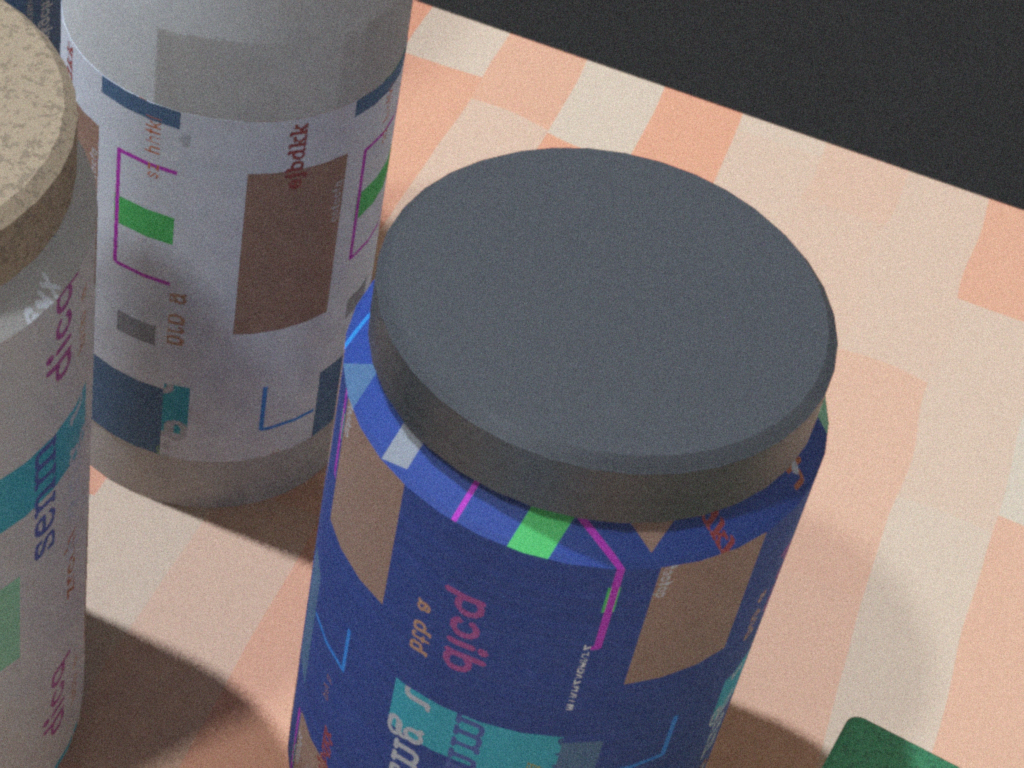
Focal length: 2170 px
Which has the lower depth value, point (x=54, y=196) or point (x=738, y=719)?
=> Point (x=54, y=196).
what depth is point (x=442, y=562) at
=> 0.341 meters.
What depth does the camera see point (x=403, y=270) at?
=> 0.341 meters.
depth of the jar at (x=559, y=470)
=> 0.322 meters.
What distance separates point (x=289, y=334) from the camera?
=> 0.446 meters.
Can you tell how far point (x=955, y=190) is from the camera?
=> 0.599 meters.
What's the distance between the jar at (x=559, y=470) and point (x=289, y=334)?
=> 0.137 meters.
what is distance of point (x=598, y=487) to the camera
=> 0.323 meters.
